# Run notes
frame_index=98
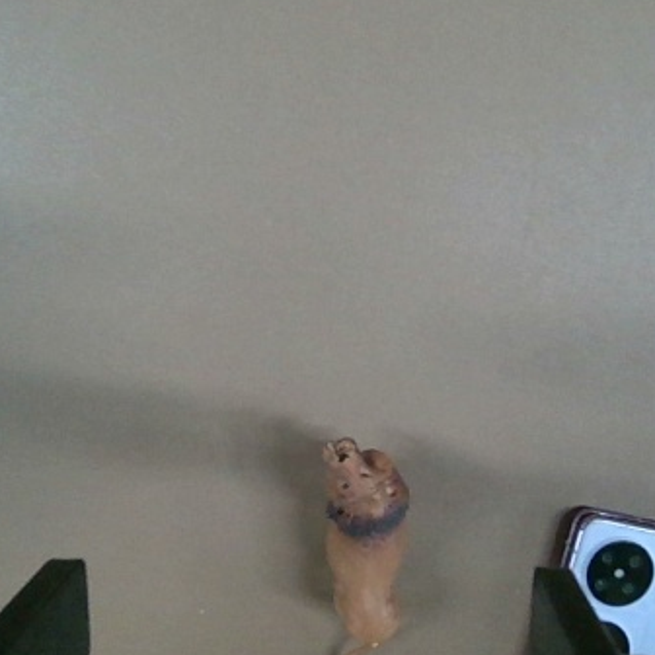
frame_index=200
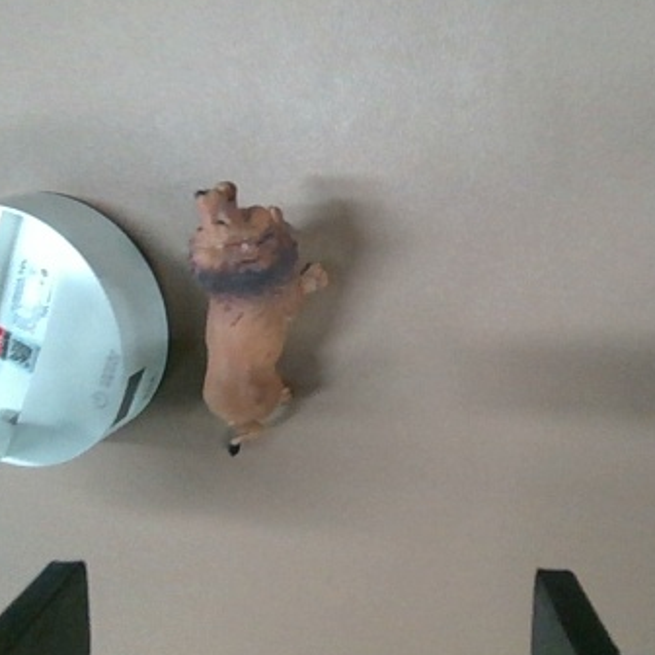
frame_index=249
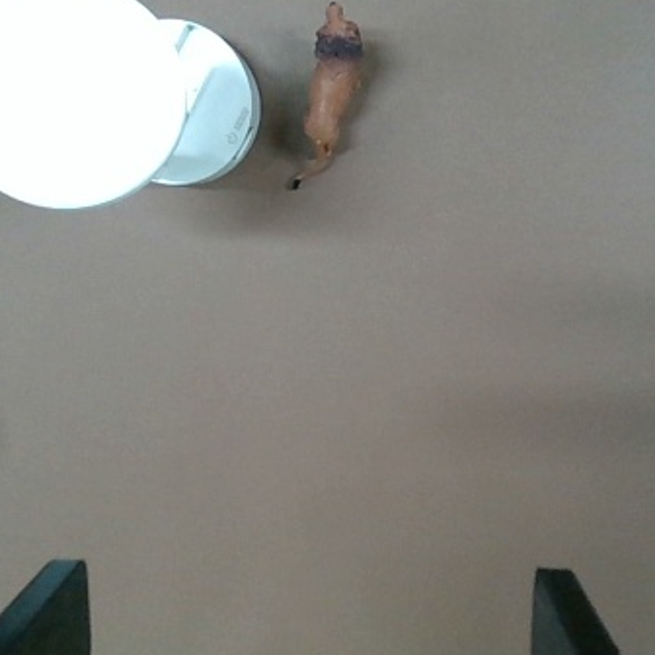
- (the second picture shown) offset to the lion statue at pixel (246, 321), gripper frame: 2.8 cm left, then 5.5 cm up, then 10.1 cm forward.
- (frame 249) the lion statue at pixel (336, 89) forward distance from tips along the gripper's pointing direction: 37.9 cm.
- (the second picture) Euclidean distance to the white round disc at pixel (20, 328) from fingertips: 22.2 cm.
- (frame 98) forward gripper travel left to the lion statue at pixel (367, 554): 12.5 cm.
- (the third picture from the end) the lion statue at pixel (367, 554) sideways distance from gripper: 1.3 cm right.
